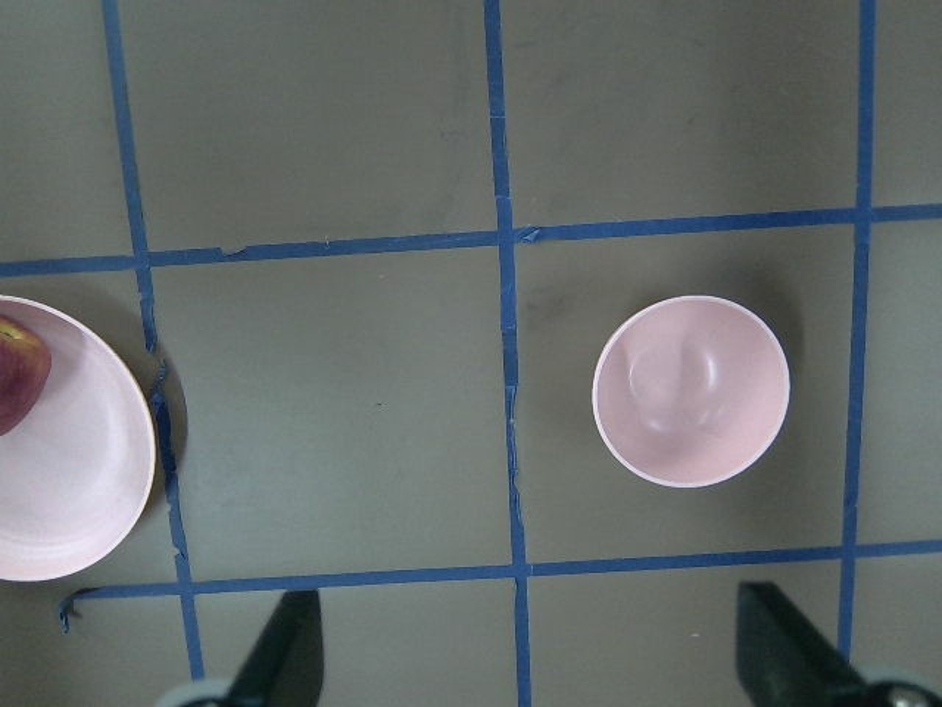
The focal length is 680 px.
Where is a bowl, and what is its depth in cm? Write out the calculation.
Pixel: (692, 383)
Opposite edges: (691, 296), (691, 486)
Span in pixels = 486 - 296 = 190 px
True span ≈ 11.7 cm
Distance from the camera = focal length * true span / span in pixels = 680 * 11.7 / 190 = 41.9 cm
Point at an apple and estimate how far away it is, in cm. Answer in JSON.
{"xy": [24, 352], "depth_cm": 41.6}
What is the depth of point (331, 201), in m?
0.445
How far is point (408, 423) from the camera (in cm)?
47.1
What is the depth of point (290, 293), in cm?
45.5
